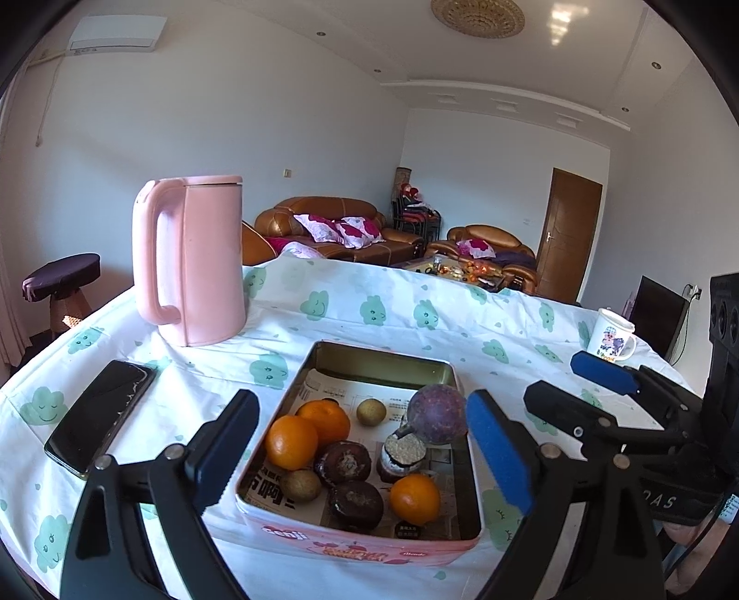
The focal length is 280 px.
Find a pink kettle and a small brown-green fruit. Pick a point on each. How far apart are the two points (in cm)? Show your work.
Pink kettle: at (194, 258), depth ≈ 28.6 cm
Small brown-green fruit: at (372, 411), depth ≈ 24.6 cm
Difference across the image ≈ 25.7 cm
Depth difference = 28.6 - 24.6 = 4.0 cm
Distance = √(difference across the image² + depth difference²) = √(25.7² + 4.0²) = 26.0 cm
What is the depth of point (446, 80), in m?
2.748
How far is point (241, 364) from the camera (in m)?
0.299
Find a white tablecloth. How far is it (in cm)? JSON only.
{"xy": [415, 332], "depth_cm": 44.4}
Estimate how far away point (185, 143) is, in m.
1.636
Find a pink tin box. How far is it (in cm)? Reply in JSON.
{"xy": [351, 546], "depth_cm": 11.9}
